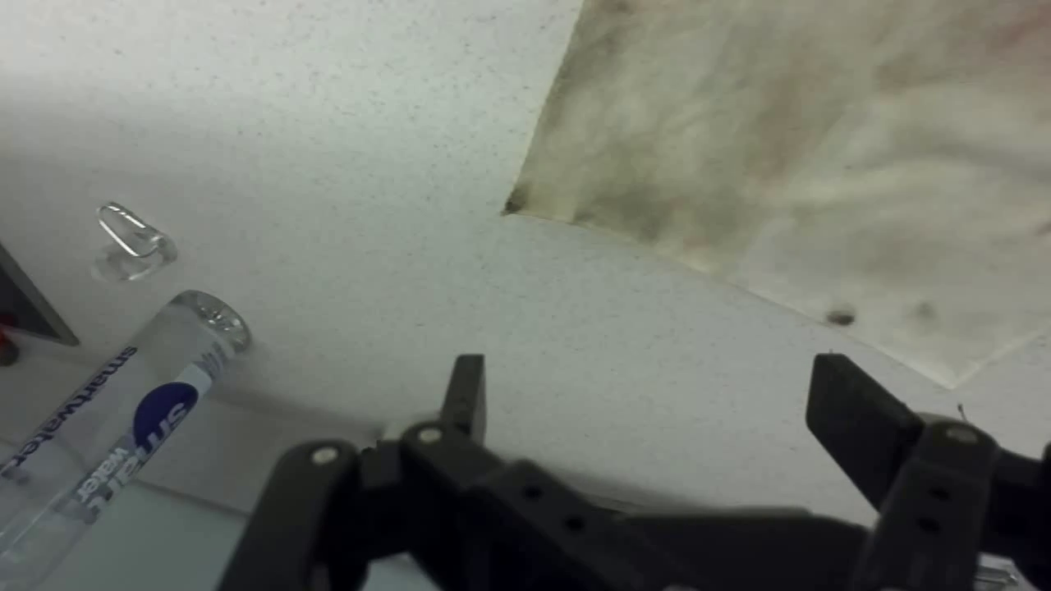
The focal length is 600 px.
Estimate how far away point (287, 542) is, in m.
0.087
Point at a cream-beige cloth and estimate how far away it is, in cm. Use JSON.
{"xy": [800, 140], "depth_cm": 28.2}
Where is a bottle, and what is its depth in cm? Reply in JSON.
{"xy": [85, 452], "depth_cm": 42.3}
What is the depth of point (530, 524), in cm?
8.5
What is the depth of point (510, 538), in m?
0.089
